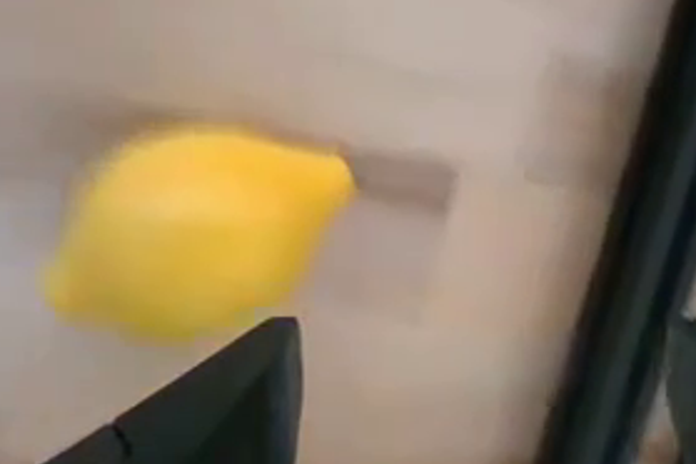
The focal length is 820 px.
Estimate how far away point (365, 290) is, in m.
0.208
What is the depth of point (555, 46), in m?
0.207
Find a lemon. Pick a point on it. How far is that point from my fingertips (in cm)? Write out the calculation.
Where the fingertips would meet: at (510, 356), depth: about 10.9 cm
Lemon: at (190, 230), depth: about 15.4 cm
Forward = object depth - fingertip depth = 15.4 - 10.9 = 4.5 cm
Right of the fingertips: about -5.6 cm
Down from the fingertips: about -1.6 cm
Straight-line distance = sqrt(forward^2 + right^2 + down^2) = sqrt(4.5^2 + (-5.6)^2 + (-1.6)^2) = 7.4 cm
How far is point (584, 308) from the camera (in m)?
0.233
